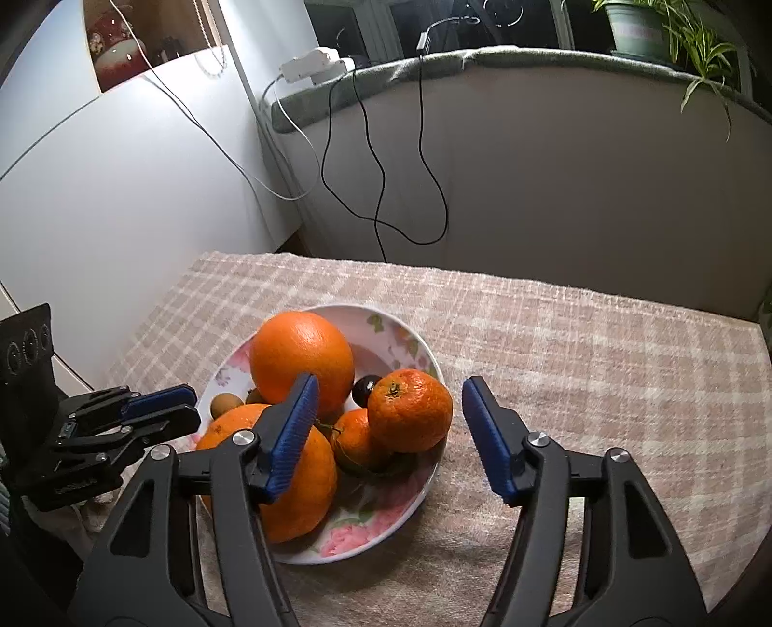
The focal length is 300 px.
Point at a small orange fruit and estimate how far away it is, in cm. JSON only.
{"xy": [408, 405], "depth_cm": 11.8}
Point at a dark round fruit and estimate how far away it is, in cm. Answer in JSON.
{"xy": [357, 390], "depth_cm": 17.2}
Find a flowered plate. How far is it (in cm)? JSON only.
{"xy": [365, 512], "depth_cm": 12.2}
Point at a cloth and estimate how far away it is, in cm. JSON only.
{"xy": [620, 382], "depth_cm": 14.8}
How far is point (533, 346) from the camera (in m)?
0.19
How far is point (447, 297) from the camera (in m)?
0.24
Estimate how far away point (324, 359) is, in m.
0.15
